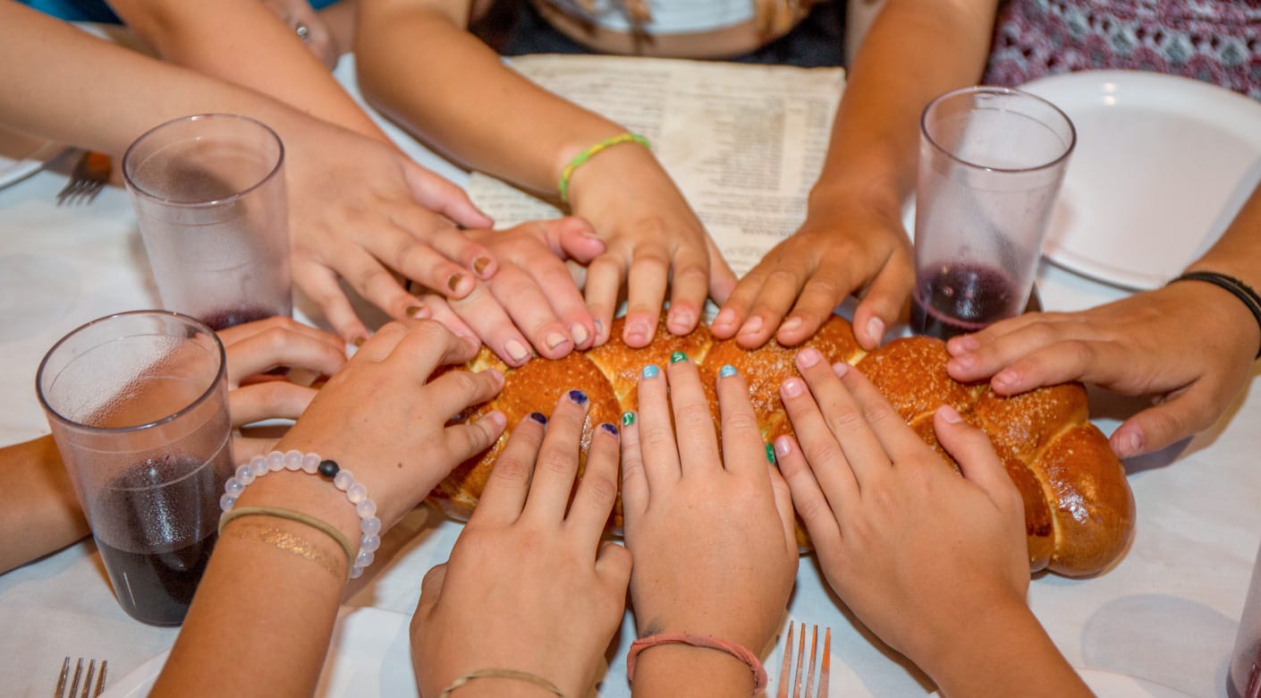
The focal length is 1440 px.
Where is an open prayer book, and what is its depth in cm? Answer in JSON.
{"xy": [700, 139], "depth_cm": 92.9}
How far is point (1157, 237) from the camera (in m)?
0.838
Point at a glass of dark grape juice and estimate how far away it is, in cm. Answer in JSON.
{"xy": [144, 449], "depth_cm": 59.1}
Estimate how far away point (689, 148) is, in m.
0.922
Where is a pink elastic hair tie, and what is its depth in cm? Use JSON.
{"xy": [698, 644], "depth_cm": 60.8}
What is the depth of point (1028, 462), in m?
0.707
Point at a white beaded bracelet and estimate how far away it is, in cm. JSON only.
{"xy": [323, 471], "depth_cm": 61.6}
